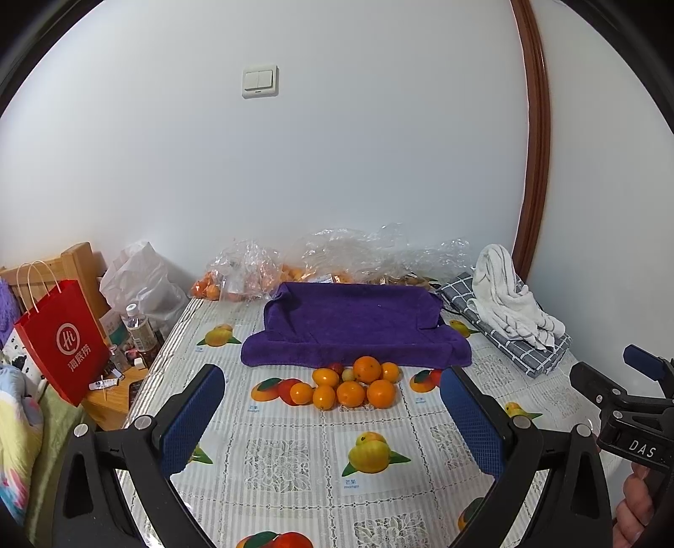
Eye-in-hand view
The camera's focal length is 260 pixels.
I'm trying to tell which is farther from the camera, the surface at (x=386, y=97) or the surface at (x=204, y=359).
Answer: I think the surface at (x=386, y=97).
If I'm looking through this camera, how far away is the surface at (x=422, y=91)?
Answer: Around 476 mm.
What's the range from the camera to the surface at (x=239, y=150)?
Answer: Around 537 mm.
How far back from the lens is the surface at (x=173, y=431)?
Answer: 63 mm or so.
